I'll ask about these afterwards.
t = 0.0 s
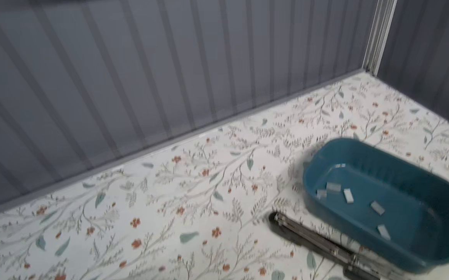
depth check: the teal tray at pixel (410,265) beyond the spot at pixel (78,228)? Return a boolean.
False
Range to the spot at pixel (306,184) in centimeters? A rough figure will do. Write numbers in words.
Forty-one centimetres
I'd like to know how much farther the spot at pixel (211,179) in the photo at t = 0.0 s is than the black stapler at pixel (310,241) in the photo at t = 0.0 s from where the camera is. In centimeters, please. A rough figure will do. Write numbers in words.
Fifteen centimetres
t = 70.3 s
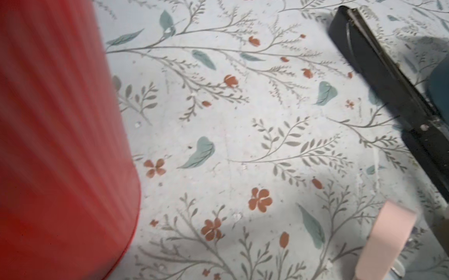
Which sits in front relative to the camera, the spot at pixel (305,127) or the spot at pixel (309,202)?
The spot at pixel (309,202)
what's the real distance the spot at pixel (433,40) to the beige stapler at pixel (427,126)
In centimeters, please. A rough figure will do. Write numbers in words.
Twenty-one centimetres
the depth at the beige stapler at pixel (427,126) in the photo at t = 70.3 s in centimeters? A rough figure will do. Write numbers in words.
Twenty-one centimetres
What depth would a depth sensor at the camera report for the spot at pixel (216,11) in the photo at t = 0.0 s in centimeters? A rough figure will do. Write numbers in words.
Fifty-four centimetres
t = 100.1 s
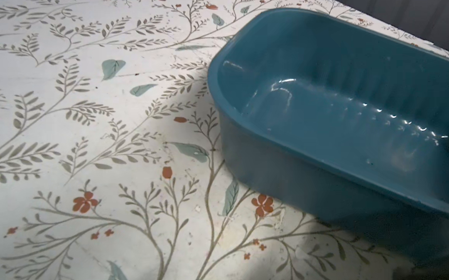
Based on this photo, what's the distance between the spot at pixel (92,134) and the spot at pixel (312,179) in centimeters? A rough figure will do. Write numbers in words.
Sixteen centimetres
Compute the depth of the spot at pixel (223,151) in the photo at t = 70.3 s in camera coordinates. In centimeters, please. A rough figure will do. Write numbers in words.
Nineteen centimetres
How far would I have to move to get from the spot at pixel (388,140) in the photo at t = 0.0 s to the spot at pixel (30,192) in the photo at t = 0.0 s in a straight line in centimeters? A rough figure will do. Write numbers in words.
Seventy-five centimetres
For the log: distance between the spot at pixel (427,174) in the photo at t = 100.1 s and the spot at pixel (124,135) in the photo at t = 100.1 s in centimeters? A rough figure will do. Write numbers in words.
Twenty-four centimetres
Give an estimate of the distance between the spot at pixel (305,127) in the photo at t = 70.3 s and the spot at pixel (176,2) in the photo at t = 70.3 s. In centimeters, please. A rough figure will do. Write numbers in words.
Fifteen centimetres
